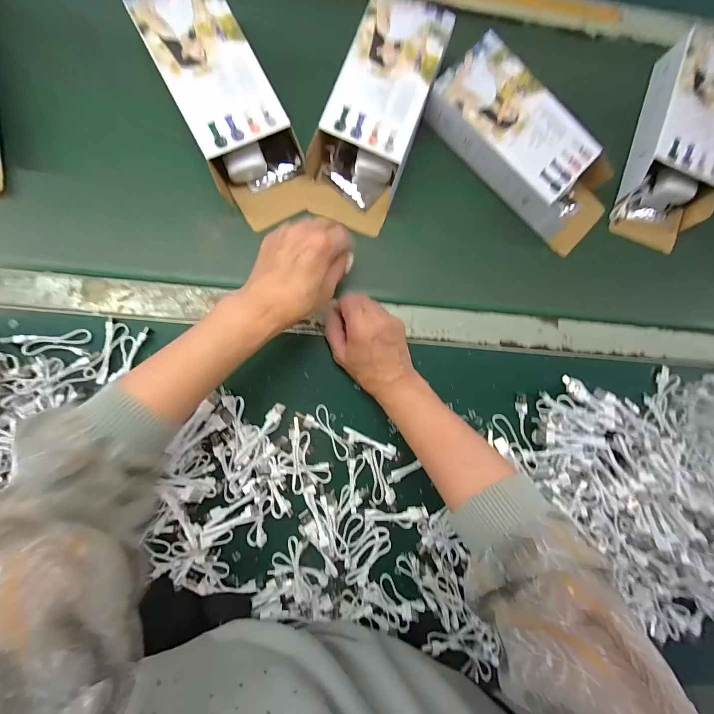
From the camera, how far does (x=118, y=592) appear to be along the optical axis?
0.22m

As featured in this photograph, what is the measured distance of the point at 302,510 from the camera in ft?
1.17

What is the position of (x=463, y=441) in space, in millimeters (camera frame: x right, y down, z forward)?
(93, 74, 290)

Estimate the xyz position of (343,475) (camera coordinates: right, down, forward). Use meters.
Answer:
(-0.015, 0.133, 0.371)

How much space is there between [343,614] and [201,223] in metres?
0.60

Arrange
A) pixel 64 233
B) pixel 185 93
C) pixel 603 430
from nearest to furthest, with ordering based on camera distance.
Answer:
pixel 185 93, pixel 603 430, pixel 64 233

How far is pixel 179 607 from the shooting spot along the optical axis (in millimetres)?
719

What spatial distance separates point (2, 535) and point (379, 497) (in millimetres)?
301

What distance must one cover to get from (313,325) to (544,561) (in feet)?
0.98

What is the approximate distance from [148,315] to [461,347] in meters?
0.37

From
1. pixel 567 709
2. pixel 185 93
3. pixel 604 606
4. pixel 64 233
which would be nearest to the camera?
pixel 567 709

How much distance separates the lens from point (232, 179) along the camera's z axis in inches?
15.07

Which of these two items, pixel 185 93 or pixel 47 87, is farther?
pixel 47 87

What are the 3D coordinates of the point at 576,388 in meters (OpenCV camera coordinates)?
(0.259, 0.037, 0.391)

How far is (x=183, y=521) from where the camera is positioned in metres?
0.34

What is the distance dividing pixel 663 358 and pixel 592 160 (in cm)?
26.0

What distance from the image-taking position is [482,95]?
37.7 cm

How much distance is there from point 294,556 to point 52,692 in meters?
0.23

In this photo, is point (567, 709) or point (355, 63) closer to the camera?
point (567, 709)

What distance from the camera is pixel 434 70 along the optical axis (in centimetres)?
37.2

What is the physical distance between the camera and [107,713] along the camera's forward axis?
154 mm

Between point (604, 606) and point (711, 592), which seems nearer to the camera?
point (604, 606)

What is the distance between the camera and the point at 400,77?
36.7cm
